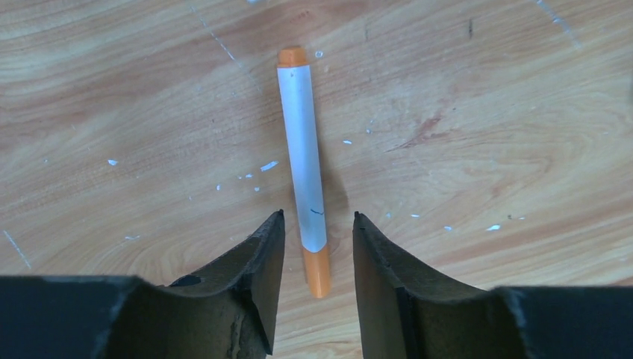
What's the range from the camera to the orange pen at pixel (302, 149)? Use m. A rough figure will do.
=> The depth is 0.14 m.
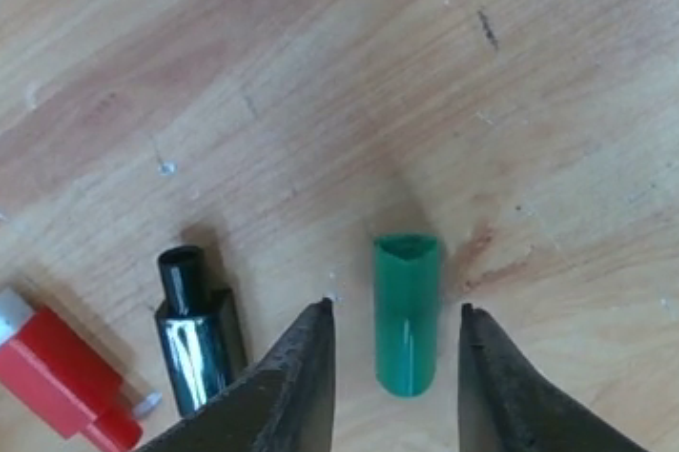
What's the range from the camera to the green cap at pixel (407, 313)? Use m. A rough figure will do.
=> The depth is 0.15 m.
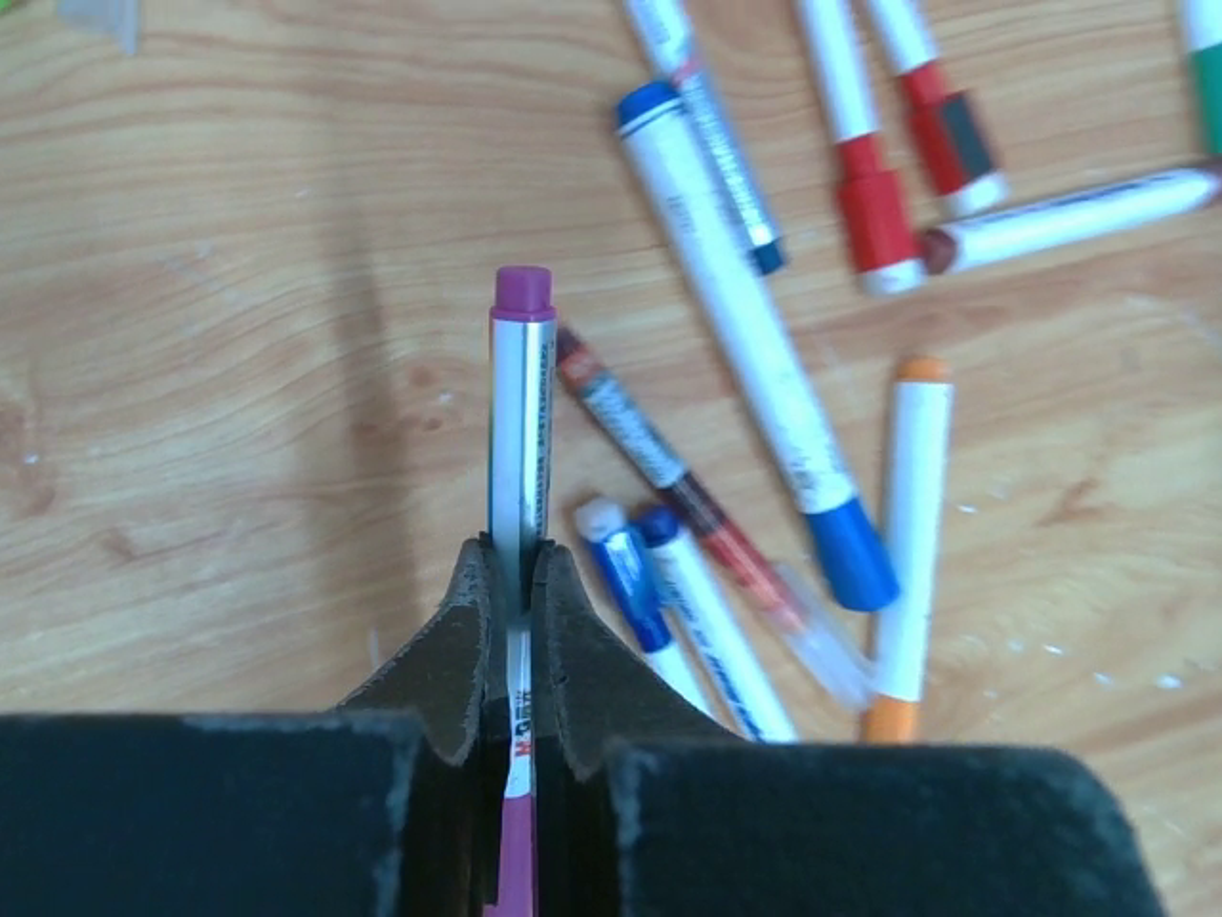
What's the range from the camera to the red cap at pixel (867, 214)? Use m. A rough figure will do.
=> The depth is 0.21 m.
